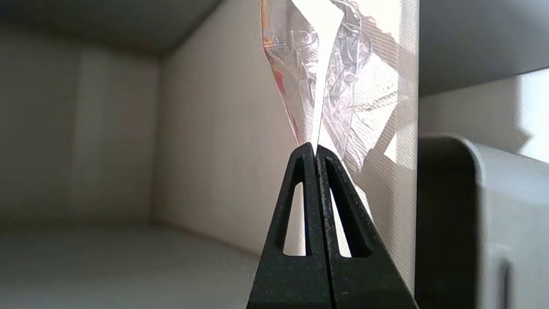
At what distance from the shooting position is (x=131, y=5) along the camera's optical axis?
13.01 inches

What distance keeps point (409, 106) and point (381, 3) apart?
0.053 meters

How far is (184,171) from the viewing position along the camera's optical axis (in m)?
0.385

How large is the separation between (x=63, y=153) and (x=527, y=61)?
59.1 cm

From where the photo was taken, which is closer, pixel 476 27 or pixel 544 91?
pixel 476 27

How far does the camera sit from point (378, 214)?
0.516ft

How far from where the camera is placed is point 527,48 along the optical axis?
358 mm

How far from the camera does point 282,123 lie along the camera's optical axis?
227 mm

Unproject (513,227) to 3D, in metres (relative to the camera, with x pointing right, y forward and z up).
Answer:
(0.176, 0.238, -0.053)

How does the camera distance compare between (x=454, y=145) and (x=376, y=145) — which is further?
(x=454, y=145)

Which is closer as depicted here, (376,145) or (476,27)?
(376,145)

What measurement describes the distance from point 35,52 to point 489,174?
0.518m

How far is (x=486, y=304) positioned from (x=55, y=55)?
1.763 feet

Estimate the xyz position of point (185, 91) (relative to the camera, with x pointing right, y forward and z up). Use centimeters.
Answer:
(-10.5, 40.1, 7.4)

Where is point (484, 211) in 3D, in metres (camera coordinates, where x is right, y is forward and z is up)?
(0.137, 0.214, -0.037)

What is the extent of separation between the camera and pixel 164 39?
40.9 centimetres

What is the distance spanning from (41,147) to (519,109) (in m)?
0.633

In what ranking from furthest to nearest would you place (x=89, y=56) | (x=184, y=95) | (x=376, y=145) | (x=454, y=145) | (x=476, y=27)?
(x=89, y=56) > (x=184, y=95) > (x=476, y=27) > (x=454, y=145) > (x=376, y=145)

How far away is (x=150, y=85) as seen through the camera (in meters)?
0.506

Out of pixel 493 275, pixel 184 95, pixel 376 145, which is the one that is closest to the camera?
pixel 376 145

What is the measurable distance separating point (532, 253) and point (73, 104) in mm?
534

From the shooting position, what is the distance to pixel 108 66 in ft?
1.570

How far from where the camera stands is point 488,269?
0.213 metres
